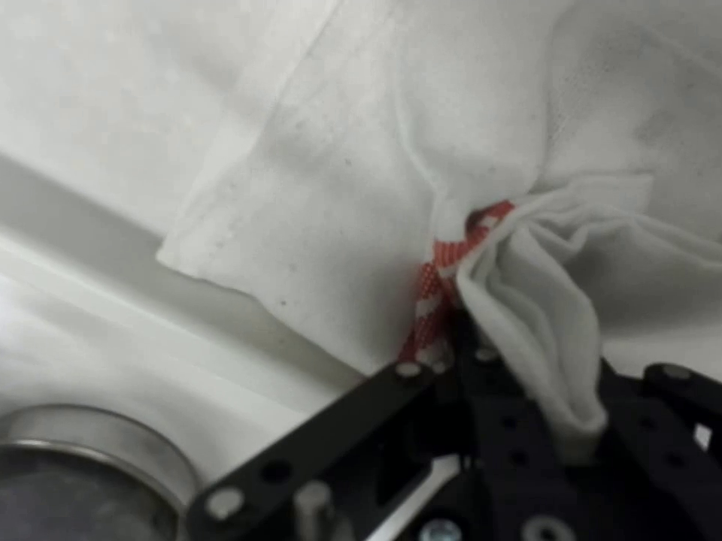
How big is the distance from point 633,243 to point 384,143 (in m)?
0.08

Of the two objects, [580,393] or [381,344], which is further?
[381,344]

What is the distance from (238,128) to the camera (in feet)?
0.51

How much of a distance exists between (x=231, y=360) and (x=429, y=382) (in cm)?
7.6

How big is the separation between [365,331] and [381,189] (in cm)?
4.4

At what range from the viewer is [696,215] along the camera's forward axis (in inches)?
6.24

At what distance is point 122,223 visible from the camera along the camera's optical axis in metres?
0.17

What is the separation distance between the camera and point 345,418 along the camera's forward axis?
4.09 inches

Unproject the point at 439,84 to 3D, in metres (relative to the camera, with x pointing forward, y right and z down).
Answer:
(0.145, 0.021, -0.049)

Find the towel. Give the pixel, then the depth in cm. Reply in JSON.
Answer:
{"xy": [366, 196], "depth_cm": 15.8}

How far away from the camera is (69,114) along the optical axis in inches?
6.28

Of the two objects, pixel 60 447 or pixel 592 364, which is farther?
pixel 60 447

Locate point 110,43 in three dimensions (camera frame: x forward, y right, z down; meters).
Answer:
(0.151, -0.066, -0.060)

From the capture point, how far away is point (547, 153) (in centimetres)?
15.0

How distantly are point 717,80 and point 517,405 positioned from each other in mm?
112

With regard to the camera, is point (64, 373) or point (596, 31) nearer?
point (596, 31)

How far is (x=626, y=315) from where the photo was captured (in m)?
0.16

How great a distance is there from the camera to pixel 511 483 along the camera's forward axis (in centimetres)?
8.0
